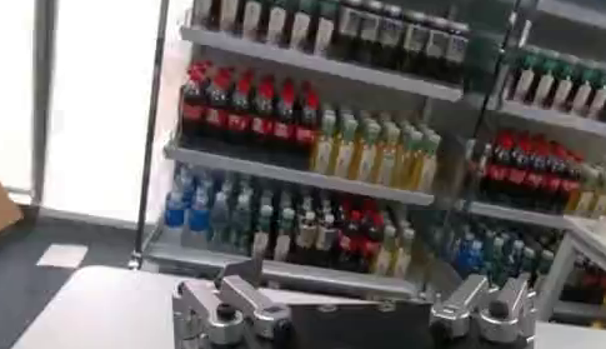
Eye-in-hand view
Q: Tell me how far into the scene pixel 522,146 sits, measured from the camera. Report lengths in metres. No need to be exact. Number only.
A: 1.4
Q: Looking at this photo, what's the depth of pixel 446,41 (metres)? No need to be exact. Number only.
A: 1.3
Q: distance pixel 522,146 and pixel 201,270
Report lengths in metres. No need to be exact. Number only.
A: 1.2
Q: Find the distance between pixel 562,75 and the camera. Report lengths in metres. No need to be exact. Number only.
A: 1.3
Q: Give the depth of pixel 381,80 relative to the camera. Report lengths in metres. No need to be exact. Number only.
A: 1.3
